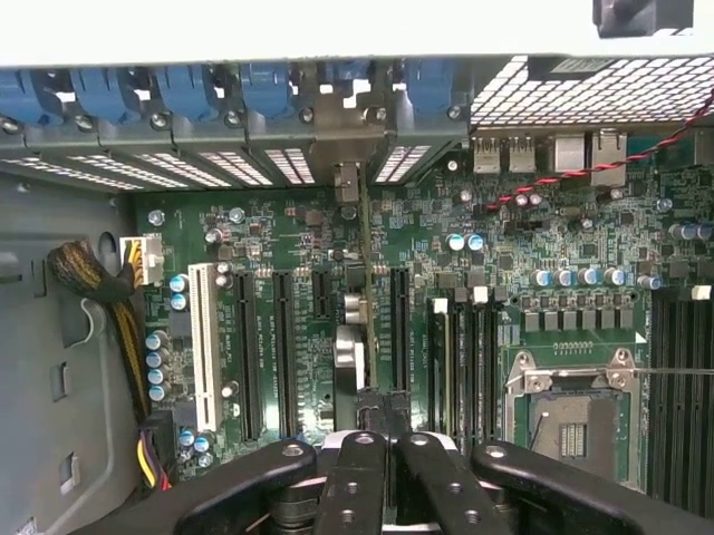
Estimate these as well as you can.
Tell me how far into the scene point (45, 112) sits, measured from the camera. Report lengths in centimetres. Just the number. Answer: 10.9
Tell me how far into the scene point (447, 42) sits, measured from the camera. Report lengths in centimetres. Just the number. Answer: 8.0
Tell me how far into the scene point (665, 416) sits, measured from the camera. Report lengths in centimetres. Just the number. Answer: 24.2
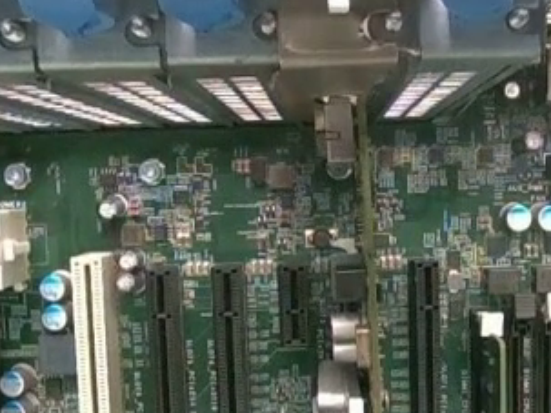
Tell me how far into the scene point (539, 53) sits, measured from the camera. Report lengths in centimetres. Just the number. Answer: 11.5
Tell me how far into the scene point (137, 68) sits, measured from the camera. Report lengths in centimetres. Just the number. Answer: 12.1
Tell me how far into the scene point (490, 390) sits, measured from the camera. Report lengths in centimetres. Just the number. Answer: 20.3
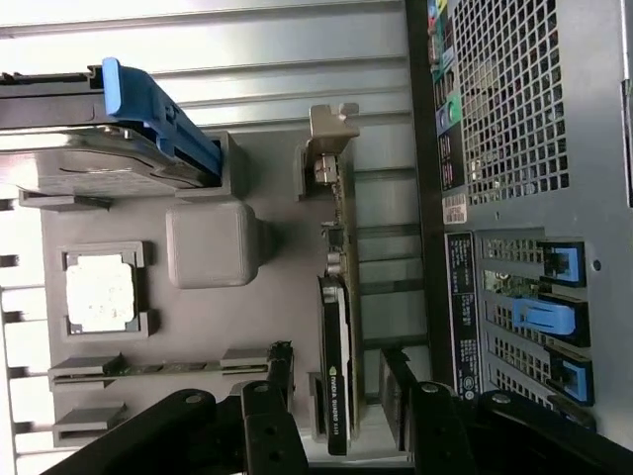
Tell me how far into the scene point (285, 74) sits, measured from the camera. Report lengths in centimetres. Just the number. Answer: 27.2
Tell me how far into the scene point (152, 373) sits, measured from the camera. Report lengths in centimetres. Just the number. Answer: 24.4
Tell me how far into the scene point (449, 450) sits, measured from the camera. Report lengths in centimetres. Just the number. Answer: 7.6
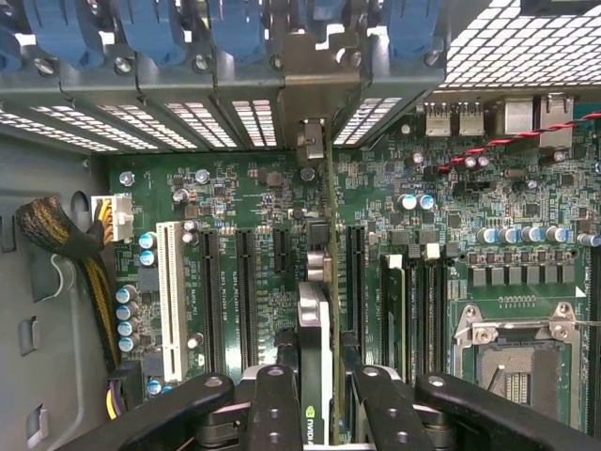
Tell me how far into the scene point (591, 141) sits, measured from the camera. Report lengths in centimetres. Just the number. Answer: 21.0
Tell me how far into the scene point (20, 194) sits, measured from the camera. Report lengths in centimetres. Just the number. Answer: 14.6
Tell me how far into the scene point (34, 285) sits, measured from the camera. Report lengths in centimetres. Just the number. Answer: 15.3
